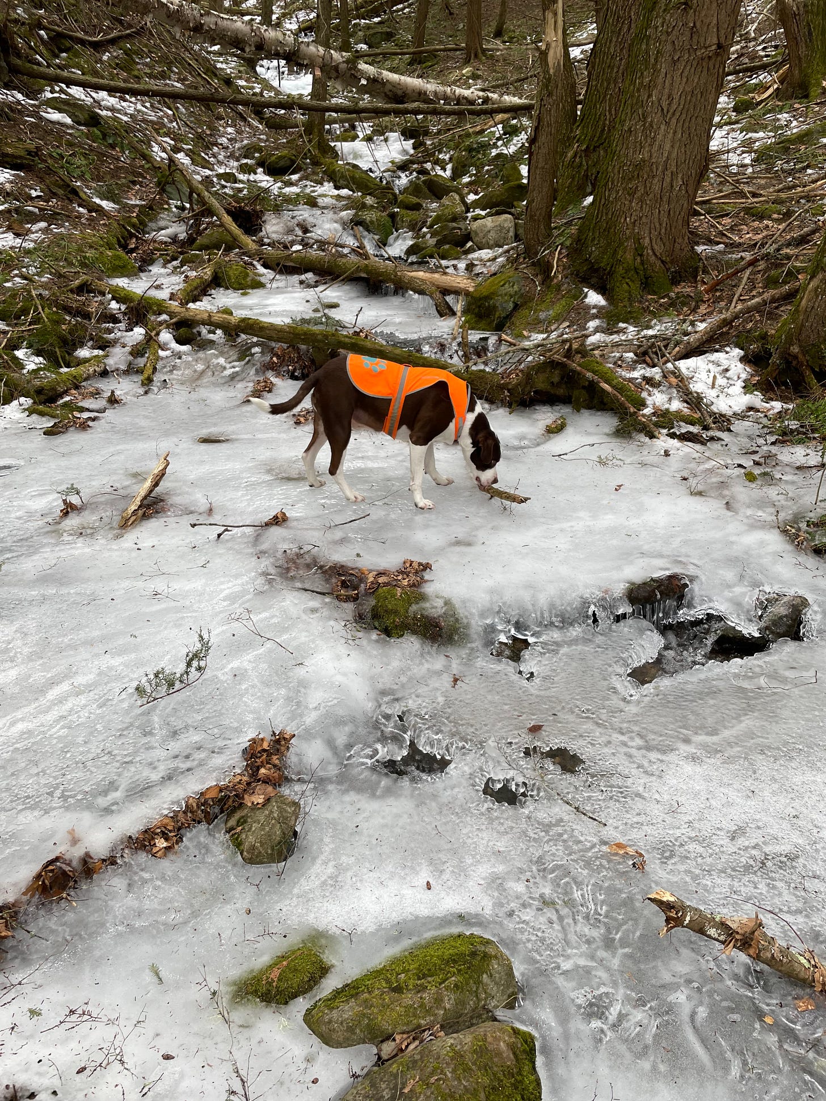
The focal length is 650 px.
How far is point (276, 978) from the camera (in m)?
2.613
